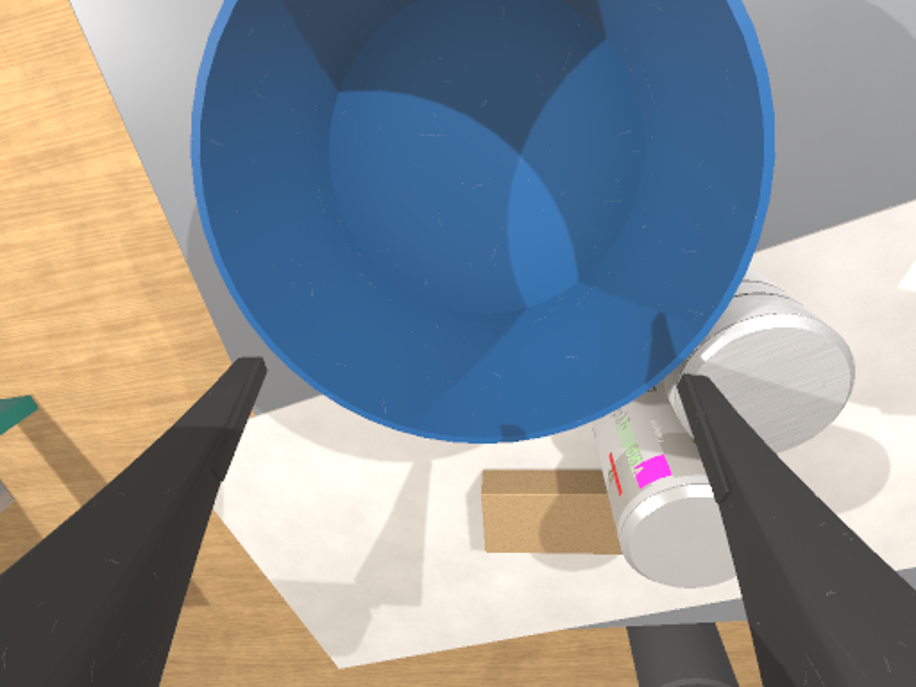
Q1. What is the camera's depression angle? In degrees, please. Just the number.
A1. 63

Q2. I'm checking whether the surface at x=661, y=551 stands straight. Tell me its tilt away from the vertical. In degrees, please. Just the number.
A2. 90

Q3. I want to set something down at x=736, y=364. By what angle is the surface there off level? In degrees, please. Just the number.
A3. 0

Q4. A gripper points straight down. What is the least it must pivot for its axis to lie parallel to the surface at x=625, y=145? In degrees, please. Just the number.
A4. 90

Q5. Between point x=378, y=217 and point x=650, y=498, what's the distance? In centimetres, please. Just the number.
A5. 22

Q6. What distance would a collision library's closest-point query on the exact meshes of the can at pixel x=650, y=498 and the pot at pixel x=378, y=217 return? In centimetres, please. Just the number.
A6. 6

